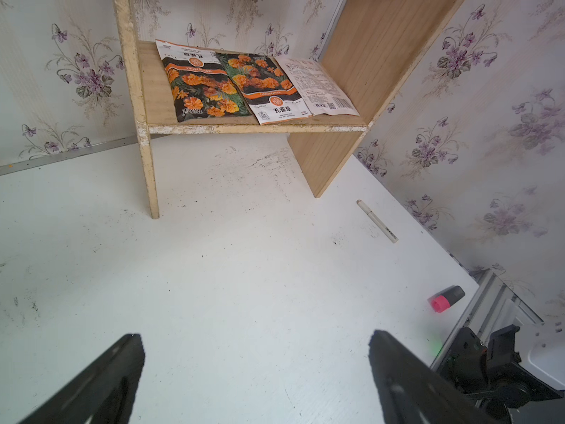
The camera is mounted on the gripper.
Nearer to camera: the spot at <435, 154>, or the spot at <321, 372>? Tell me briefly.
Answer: The spot at <321, 372> is the nearer one.
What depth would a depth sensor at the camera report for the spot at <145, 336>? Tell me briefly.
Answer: It's roughly 13.6 in from the lens.
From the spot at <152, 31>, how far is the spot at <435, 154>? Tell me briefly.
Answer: The distance is about 29.3 in.
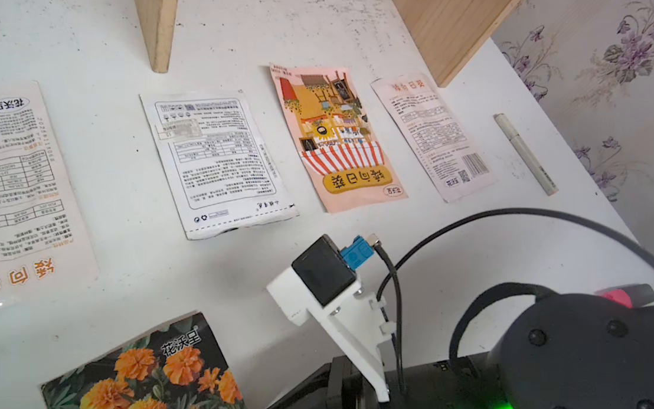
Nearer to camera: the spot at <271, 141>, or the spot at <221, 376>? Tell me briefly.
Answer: The spot at <221, 376> is the nearer one.
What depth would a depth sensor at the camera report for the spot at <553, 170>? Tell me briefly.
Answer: It's roughly 24.7 in from the lens.
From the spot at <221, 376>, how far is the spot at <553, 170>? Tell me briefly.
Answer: The distance is about 22.1 in.
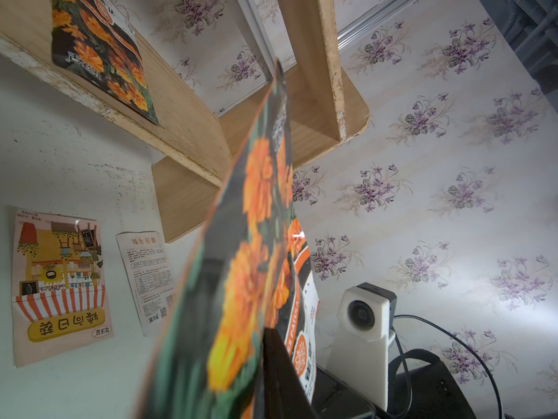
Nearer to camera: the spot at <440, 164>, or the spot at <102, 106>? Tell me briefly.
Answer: The spot at <102, 106> is the nearer one.
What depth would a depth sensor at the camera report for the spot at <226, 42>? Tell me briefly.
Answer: It's roughly 22.8 in from the lens.
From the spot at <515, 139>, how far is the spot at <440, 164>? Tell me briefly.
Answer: The distance is about 6.8 in.
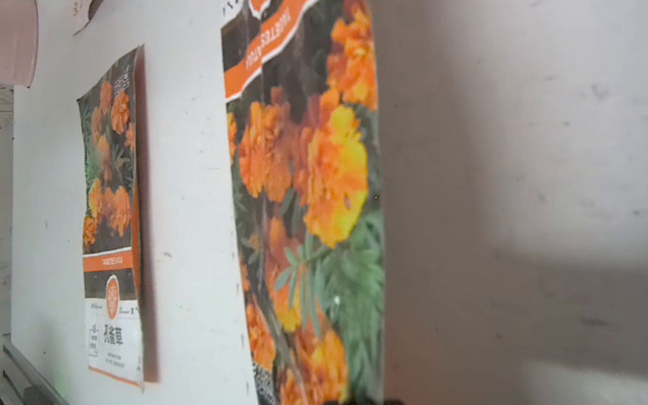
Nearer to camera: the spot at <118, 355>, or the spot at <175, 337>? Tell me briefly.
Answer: The spot at <175, 337> is the nearer one.
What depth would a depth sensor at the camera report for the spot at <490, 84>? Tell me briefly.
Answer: It's roughly 3.9 in from the lens.
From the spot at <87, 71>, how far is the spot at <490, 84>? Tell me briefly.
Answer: The distance is about 13.4 in.
